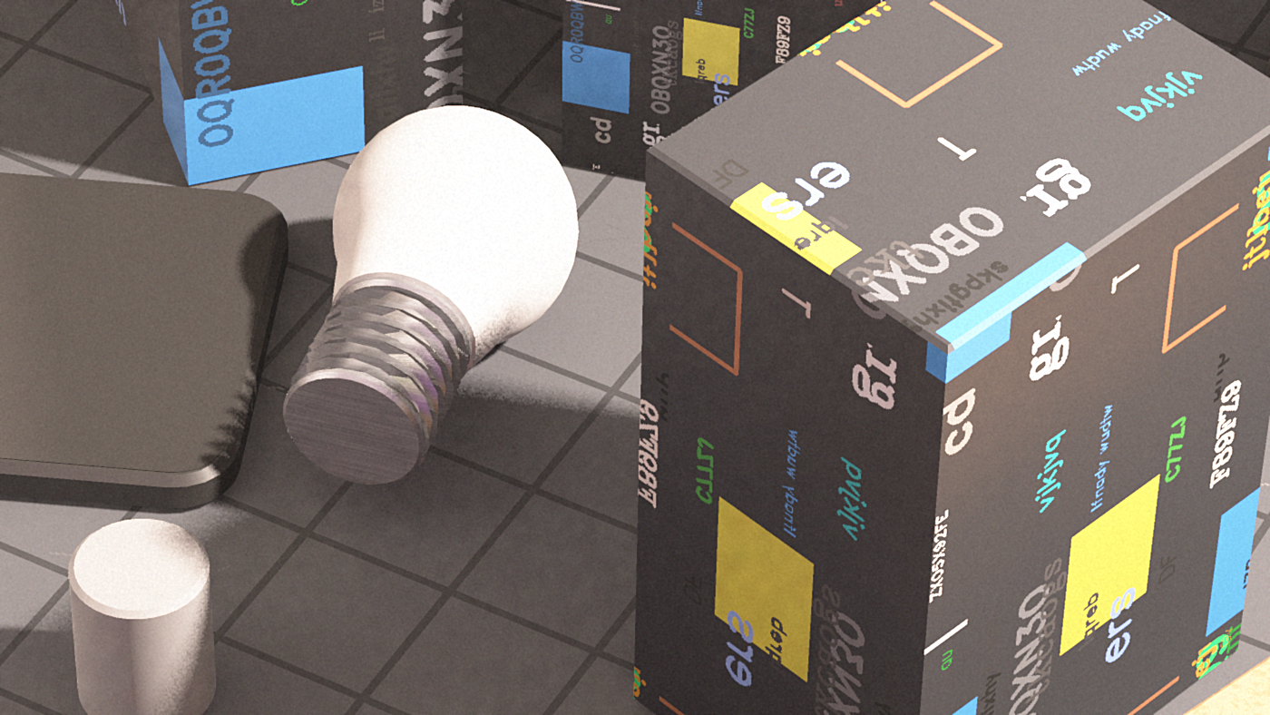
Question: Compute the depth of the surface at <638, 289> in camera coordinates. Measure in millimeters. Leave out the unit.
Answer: 924

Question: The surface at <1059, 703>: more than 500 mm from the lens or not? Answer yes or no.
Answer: Yes.

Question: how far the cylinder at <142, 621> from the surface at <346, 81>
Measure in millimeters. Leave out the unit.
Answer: 148

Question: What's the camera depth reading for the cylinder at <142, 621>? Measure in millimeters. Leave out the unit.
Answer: 824

